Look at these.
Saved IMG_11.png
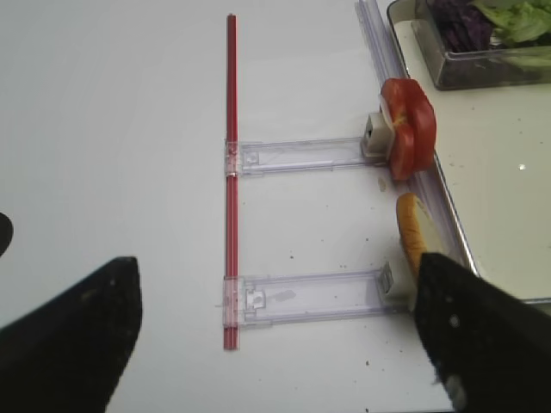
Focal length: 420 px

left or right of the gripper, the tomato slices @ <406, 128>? Confirmed: right.
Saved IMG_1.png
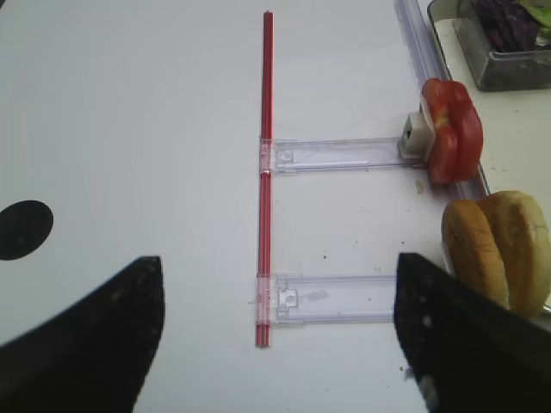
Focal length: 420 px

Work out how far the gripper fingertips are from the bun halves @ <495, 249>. The bun halves @ <495, 249> is 17.7 centimetres away.
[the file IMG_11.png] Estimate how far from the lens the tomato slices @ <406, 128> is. Its depth is about 34.5 centimetres.
